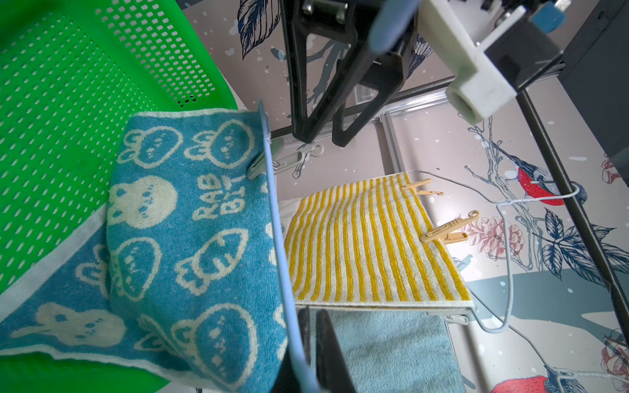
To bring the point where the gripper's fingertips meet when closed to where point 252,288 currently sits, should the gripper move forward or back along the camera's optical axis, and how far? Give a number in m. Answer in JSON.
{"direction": "forward", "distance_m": 0.065}

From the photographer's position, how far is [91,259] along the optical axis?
21.3cm

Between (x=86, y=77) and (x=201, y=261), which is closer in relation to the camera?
(x=201, y=261)

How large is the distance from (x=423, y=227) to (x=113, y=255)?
0.363m

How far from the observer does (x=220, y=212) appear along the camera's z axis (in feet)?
0.636

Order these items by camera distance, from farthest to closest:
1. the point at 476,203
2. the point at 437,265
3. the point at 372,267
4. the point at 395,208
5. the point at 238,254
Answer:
the point at 476,203 → the point at 395,208 → the point at 372,267 → the point at 437,265 → the point at 238,254

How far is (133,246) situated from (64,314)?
0.078 meters

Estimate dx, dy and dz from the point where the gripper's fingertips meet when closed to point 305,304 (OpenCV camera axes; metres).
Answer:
(-0.009, 0.077, 0.180)

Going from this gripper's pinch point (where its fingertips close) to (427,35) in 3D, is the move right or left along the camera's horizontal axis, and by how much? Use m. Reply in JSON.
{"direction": "right", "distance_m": 0.076}

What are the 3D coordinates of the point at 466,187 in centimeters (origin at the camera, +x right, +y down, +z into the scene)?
(45.8, -1.9, 65.6)

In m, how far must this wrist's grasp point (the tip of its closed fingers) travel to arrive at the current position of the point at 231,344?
0.089

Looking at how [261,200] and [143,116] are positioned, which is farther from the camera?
[143,116]

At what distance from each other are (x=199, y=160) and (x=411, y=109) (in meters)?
0.763

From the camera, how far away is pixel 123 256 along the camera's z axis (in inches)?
7.44

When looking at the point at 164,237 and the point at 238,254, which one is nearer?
the point at 238,254

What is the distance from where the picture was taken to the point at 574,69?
636mm

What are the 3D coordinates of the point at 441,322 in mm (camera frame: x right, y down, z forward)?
(215, 200, 368)

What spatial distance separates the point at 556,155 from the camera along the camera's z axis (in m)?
0.346

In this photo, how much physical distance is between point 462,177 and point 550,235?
23.9 cm

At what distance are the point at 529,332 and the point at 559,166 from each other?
15.73 inches

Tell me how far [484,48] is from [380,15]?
0.070 meters

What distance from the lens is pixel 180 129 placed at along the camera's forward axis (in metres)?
0.230

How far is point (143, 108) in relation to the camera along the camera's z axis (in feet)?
1.037

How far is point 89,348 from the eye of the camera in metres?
0.177

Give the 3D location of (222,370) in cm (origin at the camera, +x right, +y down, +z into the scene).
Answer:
(-6.0, 11.0, 14.7)

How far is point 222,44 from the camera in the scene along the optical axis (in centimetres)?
56.2

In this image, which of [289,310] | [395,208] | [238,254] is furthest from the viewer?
[395,208]
